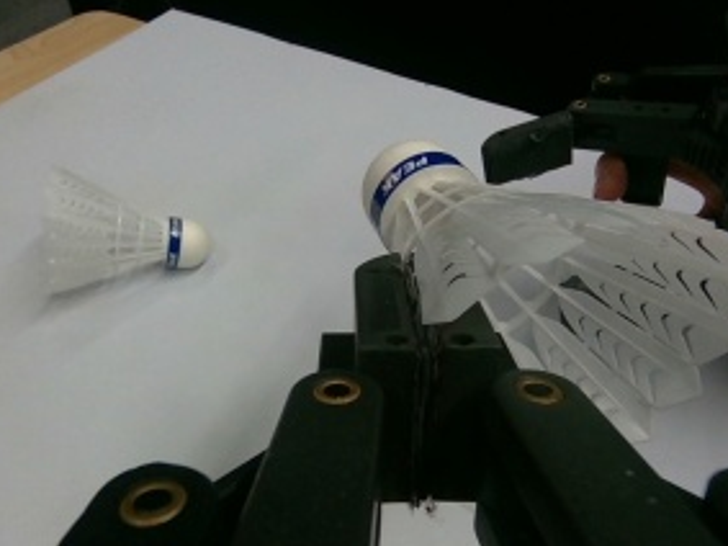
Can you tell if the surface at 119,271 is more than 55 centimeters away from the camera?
No
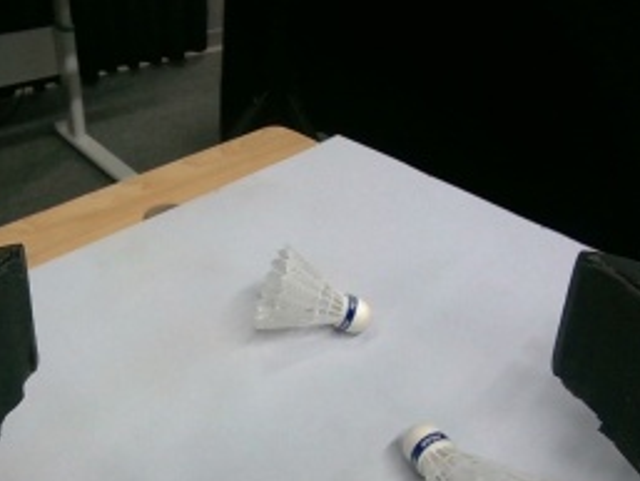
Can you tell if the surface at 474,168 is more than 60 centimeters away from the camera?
Yes
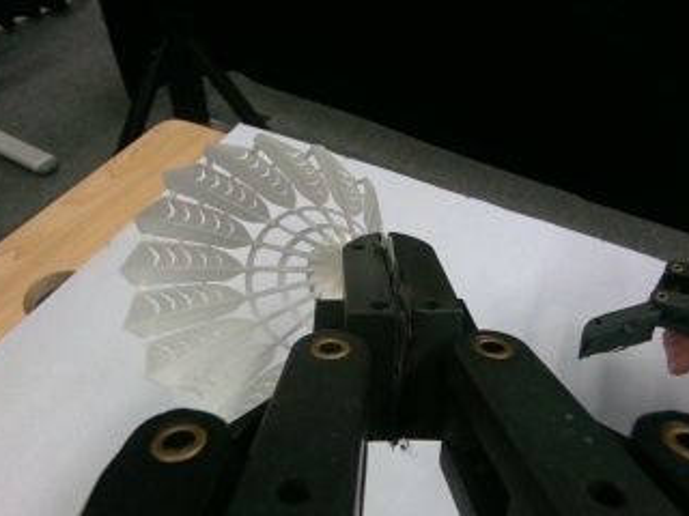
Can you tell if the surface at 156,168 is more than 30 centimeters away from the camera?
Yes
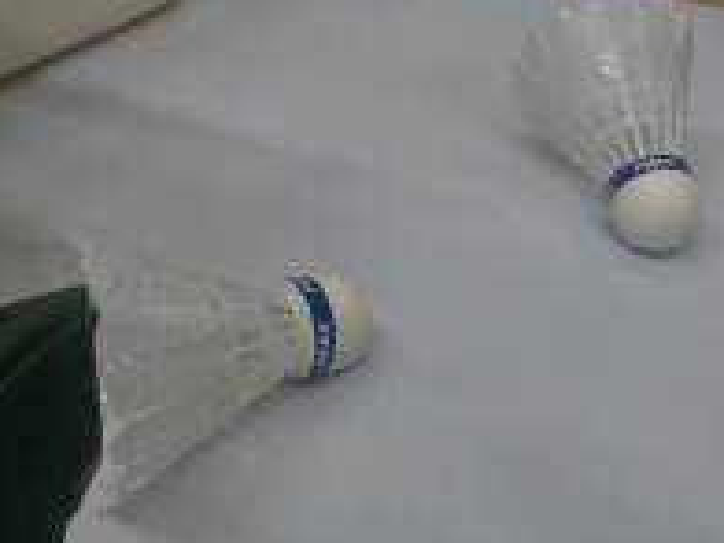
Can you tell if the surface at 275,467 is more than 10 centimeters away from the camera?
Yes
